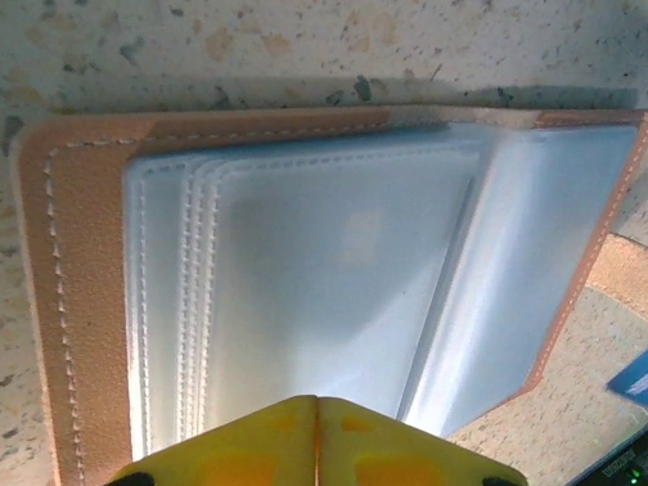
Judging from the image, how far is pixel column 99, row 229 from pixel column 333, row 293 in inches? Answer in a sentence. The distance from pixel column 99, row 229 to pixel column 333, row 293 is 1.7 inches.
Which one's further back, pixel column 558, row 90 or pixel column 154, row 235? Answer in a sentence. Between pixel column 558, row 90 and pixel column 154, row 235, the greater distance from the camera belongs to pixel column 558, row 90.
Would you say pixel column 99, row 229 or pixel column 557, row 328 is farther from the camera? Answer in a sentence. As for pixel column 99, row 229 and pixel column 557, row 328, the farther away is pixel column 557, row 328.
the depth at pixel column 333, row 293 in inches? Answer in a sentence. In camera coordinates, pixel column 333, row 293 has a depth of 3.6 inches.
